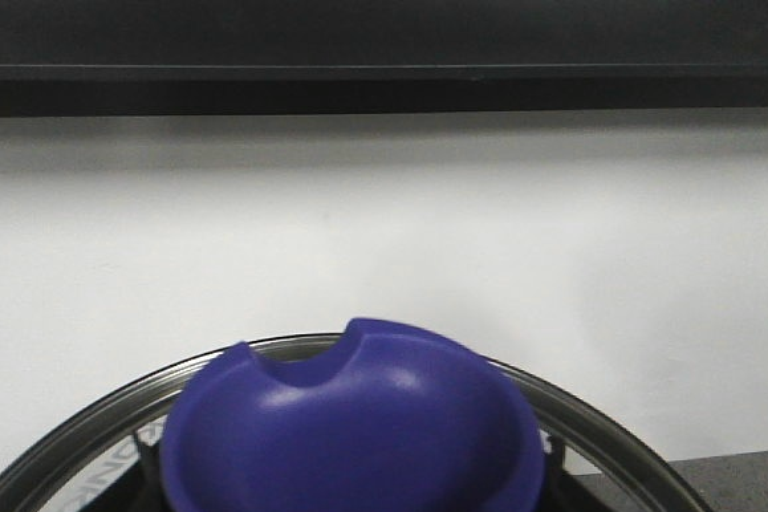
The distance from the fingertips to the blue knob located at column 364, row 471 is 0.5 inches.
